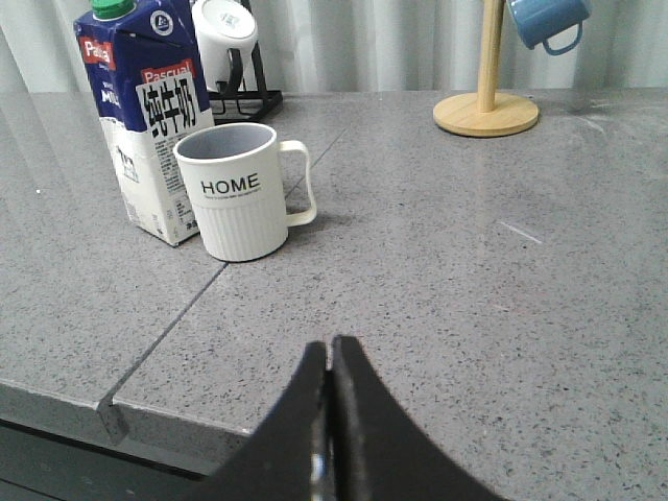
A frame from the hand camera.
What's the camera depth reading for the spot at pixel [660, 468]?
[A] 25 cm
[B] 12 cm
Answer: A
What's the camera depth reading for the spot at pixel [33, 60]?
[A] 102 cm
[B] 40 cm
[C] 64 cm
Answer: A
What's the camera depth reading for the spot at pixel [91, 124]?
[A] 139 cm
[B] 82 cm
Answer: B
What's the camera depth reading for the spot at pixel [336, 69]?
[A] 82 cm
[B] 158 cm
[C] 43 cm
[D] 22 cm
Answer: A
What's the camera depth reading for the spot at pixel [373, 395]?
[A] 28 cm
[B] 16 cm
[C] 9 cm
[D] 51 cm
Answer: C
